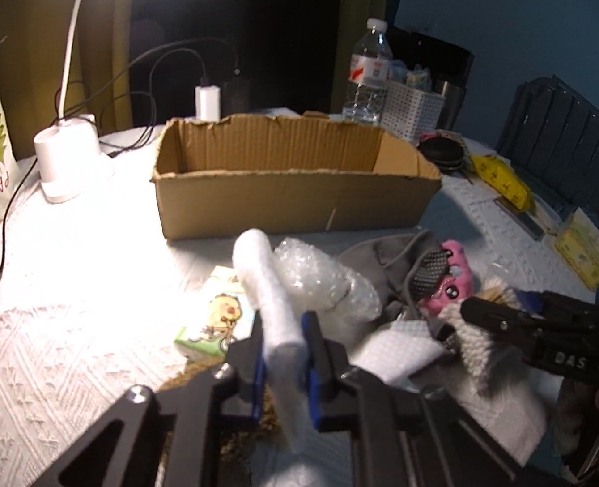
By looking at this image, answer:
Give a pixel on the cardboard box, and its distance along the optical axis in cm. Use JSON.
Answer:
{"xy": [295, 195], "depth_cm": 21.1}

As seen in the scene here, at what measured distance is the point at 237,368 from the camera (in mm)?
80

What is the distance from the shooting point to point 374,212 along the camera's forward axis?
0.251m

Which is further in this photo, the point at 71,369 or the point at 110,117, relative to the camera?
the point at 110,117

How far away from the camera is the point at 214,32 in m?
0.581

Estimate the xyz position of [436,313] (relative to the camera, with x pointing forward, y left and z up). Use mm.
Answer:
(187, -106, -52)

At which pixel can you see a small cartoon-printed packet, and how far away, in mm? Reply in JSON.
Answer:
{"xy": [218, 320], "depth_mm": 145}

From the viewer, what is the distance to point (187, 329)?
13.9 centimetres

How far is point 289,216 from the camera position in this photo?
0.229 meters

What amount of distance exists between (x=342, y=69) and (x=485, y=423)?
43.21 inches

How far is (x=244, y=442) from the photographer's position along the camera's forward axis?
102 millimetres

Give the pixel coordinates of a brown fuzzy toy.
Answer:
[267,410]

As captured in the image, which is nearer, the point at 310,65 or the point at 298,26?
the point at 298,26

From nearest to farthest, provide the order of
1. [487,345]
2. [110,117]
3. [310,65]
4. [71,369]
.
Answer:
[71,369] < [487,345] < [110,117] < [310,65]

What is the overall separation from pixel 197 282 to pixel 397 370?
0.149 meters

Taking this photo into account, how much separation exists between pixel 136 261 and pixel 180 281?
4.7cm

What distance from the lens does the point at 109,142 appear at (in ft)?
1.090

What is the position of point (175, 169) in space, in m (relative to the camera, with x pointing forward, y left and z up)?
(0.260, 0.130, 0.079)

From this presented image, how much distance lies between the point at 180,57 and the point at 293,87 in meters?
0.452

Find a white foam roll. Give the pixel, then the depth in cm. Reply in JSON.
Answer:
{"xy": [267, 293], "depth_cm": 11.4}

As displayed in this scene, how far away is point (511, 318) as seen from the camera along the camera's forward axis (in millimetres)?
130
